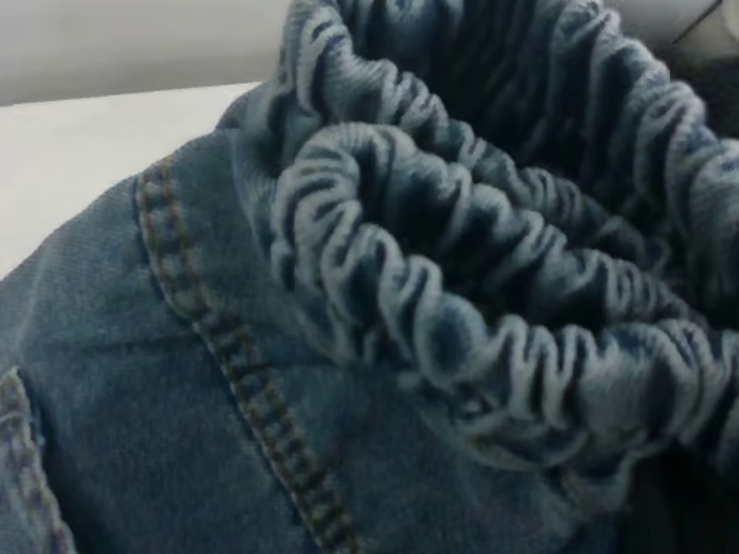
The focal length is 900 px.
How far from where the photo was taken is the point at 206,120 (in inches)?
16.70

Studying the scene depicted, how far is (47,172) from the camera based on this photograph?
1.201 feet

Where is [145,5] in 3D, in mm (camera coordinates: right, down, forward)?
(-104, -127, 432)

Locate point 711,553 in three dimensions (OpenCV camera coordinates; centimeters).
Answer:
(3.7, 3.0, 9.6)

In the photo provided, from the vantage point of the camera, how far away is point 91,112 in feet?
1.30

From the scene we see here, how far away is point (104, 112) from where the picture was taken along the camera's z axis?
0.40 metres

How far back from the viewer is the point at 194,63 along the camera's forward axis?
17.91 inches

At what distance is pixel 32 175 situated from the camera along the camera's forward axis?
36.2 centimetres

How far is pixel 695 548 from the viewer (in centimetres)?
9.8

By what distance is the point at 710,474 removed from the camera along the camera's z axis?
10.7 centimetres

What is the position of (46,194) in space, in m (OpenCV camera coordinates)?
(-0.126, -0.032, 0.360)

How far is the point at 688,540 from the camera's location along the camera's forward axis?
3.92 inches
